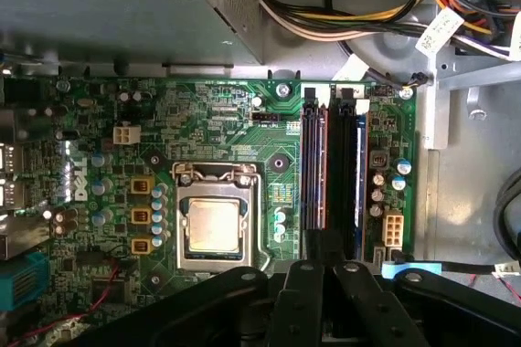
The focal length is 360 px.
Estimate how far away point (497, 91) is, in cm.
22.8
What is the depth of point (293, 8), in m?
0.200
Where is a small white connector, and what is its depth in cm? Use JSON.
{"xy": [124, 134], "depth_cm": 20.6}
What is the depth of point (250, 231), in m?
0.214
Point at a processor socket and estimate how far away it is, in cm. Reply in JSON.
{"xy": [217, 194], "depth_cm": 21.3}
